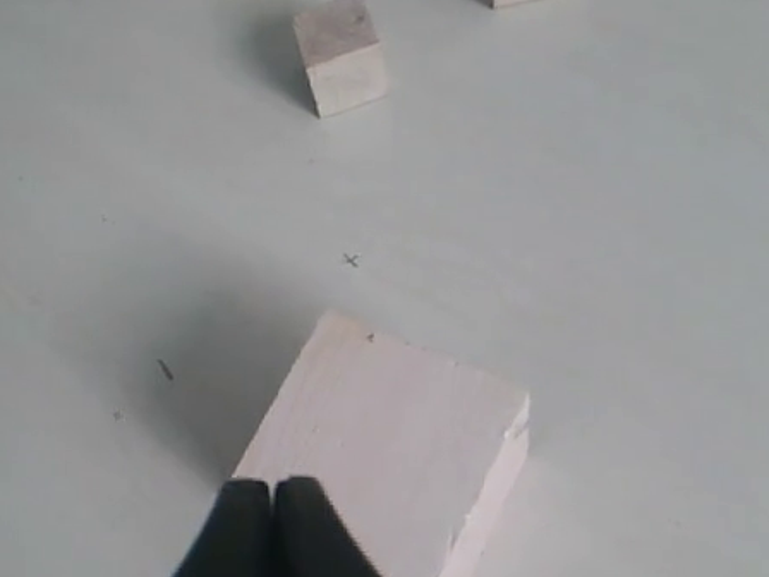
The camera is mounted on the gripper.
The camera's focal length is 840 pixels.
[request] Determine the lateral and vertical displacement of the end effector required to align it with the smallest pale cube at 335,31 in the gripper's frame. (Unit: meters)
[reply] Right by 0.040 m; up by 0.054 m
[request] How far ahead, along the approach direction, is the smallest pale cube at 335,31 from the gripper fingers? (Unit: meters)
[reply] 0.354 m
